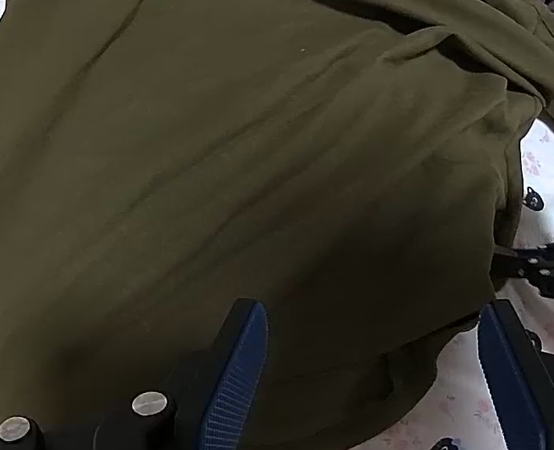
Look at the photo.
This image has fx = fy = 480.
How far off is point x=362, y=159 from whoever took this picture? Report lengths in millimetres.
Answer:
roughly 360 millimetres
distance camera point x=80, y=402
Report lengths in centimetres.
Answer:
roughly 26.7 centimetres
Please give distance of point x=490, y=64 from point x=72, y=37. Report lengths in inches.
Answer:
roughly 15.0 inches
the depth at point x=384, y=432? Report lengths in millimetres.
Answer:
roughly 317 millimetres
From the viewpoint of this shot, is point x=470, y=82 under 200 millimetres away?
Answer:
nope
